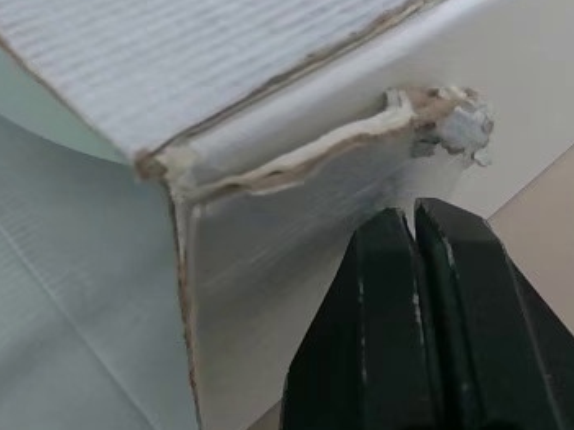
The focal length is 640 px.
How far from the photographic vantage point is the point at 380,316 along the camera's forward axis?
71mm

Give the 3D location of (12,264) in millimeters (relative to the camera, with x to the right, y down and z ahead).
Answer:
(-60, 11, 148)

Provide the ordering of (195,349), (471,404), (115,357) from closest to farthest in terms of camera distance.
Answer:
1. (471,404)
2. (195,349)
3. (115,357)

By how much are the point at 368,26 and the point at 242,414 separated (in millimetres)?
76

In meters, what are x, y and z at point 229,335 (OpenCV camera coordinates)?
(-0.008, 0.017, 0.092)

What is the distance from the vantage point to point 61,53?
70mm

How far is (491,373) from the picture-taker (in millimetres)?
61

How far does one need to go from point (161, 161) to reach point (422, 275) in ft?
0.12

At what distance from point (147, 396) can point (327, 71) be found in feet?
0.28

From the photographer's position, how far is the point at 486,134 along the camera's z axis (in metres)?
0.08

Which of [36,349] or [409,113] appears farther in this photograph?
[36,349]

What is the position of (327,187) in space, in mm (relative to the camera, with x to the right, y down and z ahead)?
(5, -3, 79)

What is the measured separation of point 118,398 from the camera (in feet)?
0.43

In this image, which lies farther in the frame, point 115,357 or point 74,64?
point 115,357

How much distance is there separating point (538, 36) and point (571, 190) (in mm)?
75

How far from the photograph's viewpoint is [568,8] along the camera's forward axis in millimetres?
100

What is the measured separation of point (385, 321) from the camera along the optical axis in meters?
0.07

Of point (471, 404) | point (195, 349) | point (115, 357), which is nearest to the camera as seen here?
point (471, 404)

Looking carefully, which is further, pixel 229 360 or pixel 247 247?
pixel 229 360

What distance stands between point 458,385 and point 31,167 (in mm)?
133

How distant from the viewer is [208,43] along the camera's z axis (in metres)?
0.07

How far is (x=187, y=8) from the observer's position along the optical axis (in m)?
0.07
